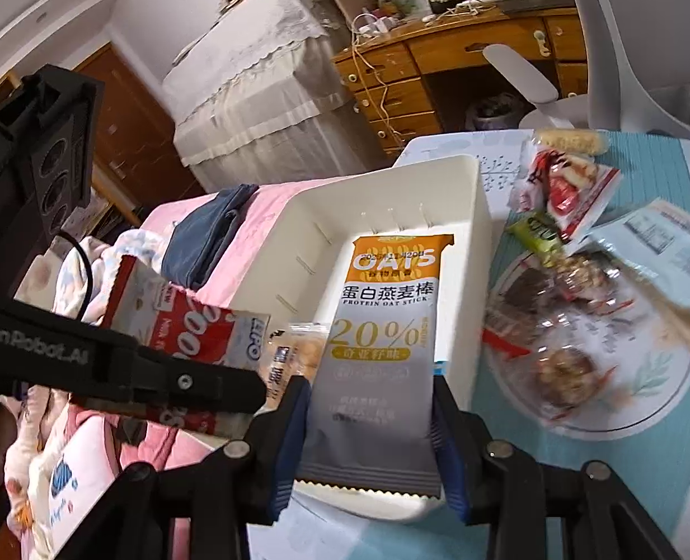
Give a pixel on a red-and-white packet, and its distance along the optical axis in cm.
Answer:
(572, 184), 24.2 cm

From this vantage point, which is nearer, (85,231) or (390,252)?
(390,252)

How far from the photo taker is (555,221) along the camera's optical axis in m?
0.274

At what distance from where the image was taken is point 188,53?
169.4cm

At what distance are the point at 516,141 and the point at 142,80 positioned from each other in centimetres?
368.7

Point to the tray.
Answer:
(466, 184)

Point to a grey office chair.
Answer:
(667, 38)

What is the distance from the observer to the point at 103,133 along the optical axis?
8.251 ft

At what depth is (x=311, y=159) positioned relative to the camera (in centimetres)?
163.3

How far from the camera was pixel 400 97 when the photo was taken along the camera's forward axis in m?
1.207

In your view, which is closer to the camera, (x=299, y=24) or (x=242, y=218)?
(x=242, y=218)

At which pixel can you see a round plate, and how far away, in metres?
[628, 413], 0.172 metres

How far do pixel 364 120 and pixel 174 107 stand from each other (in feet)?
5.127

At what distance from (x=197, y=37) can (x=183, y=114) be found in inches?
24.00

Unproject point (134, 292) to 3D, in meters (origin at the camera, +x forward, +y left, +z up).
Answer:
(0.128, 0.091, -0.004)

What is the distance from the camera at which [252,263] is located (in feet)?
1.245

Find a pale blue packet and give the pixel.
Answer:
(684, 256)

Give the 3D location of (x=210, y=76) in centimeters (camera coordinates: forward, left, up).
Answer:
(164.7, 80.5, 120.1)

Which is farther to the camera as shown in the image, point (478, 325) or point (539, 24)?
point (539, 24)

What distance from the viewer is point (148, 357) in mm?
96

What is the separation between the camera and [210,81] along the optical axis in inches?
65.76

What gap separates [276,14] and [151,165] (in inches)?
94.47

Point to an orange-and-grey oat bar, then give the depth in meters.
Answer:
(382,335), 0.127 meters
